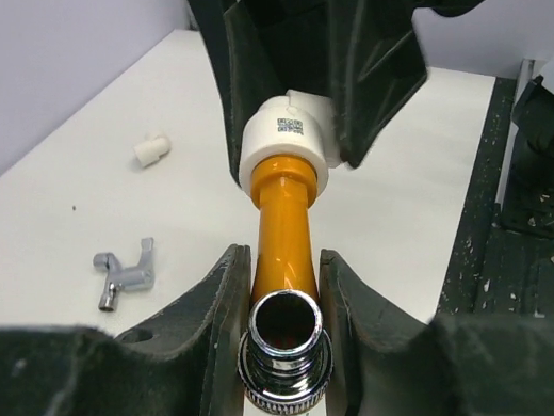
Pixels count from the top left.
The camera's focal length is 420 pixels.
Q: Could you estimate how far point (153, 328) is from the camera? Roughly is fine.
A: ~8 centimeters
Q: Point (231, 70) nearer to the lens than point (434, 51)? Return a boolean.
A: true
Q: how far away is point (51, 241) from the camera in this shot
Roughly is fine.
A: ~59 centimeters
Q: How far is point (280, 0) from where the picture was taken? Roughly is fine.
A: ~21 centimeters
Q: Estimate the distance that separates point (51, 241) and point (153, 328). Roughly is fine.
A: ~58 centimeters
